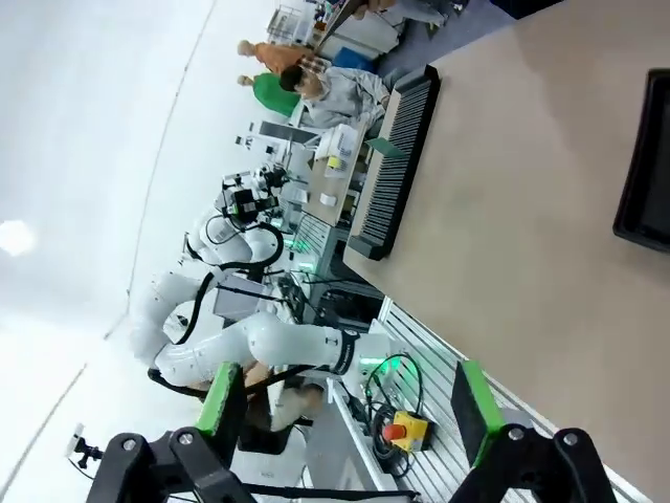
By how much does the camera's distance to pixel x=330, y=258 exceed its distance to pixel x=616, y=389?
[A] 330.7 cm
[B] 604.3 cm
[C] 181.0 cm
C
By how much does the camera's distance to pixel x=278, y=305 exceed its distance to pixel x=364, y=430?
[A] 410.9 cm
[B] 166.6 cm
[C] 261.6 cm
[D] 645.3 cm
B
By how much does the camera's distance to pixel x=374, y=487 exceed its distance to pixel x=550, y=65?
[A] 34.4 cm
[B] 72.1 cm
A
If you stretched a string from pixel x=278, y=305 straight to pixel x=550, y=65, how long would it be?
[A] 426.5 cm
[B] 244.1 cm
B
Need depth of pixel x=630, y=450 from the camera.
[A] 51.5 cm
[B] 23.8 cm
B
